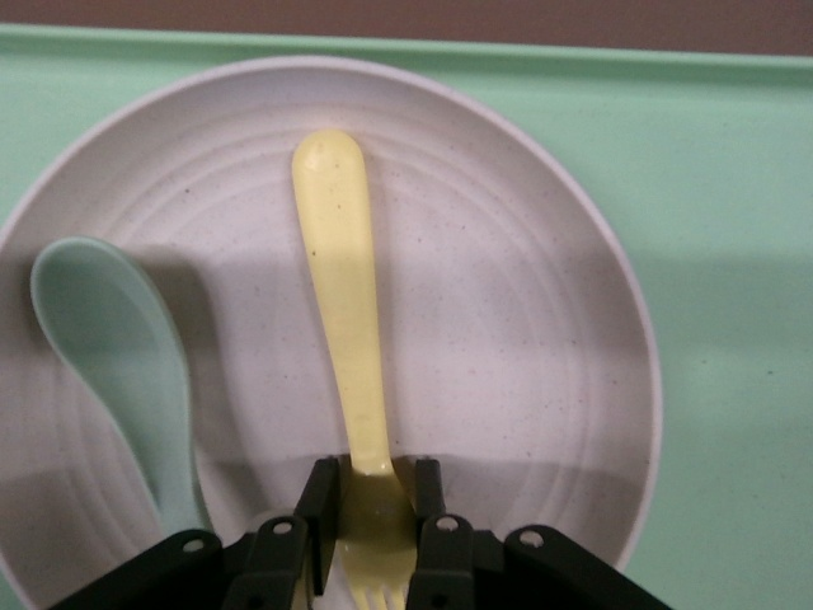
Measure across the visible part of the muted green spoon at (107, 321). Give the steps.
Physical size ≈ 7.7 cm
Endpoints: (58, 241), (195, 467)
Size in pixels = √((195 − 58)² + (467 − 241)²) = 264 px
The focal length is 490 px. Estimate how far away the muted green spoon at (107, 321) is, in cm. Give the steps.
Depth = focal length × physical size ÷ size in pixels = 490 × 7.7 ÷ 264 = 14.3 cm
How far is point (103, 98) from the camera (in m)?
0.159
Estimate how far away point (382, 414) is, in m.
0.149
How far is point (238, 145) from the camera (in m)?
0.149
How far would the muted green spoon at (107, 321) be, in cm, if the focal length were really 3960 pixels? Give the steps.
Depth = focal length × physical size ÷ size in pixels = 3960 × 7.7 ÷ 264 = 115.5 cm
